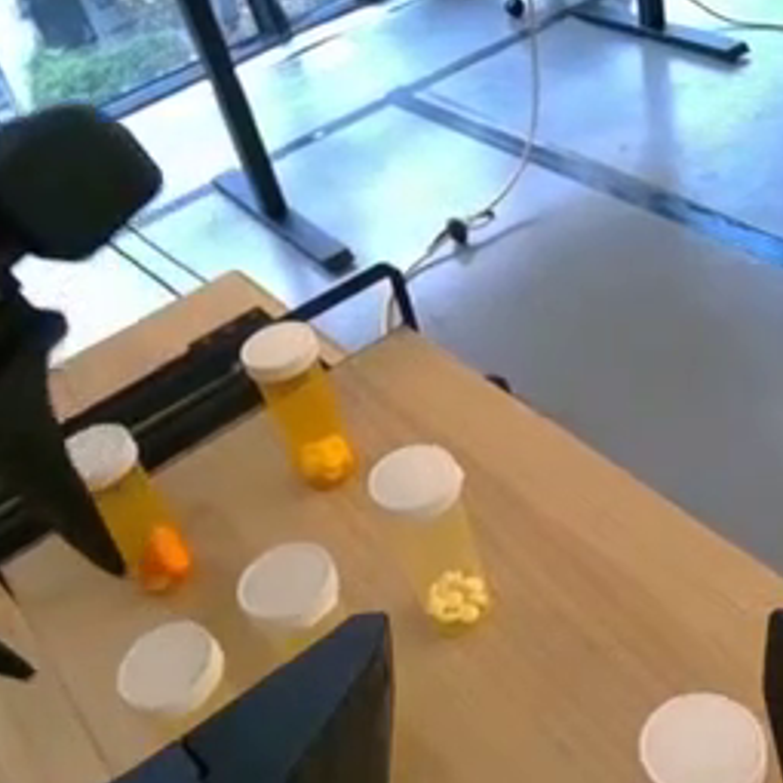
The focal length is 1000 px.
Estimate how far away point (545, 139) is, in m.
2.756
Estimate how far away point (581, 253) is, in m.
2.305
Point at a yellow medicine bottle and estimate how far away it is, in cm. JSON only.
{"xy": [280, 351], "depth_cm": 34.8}
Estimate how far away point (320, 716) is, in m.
0.078
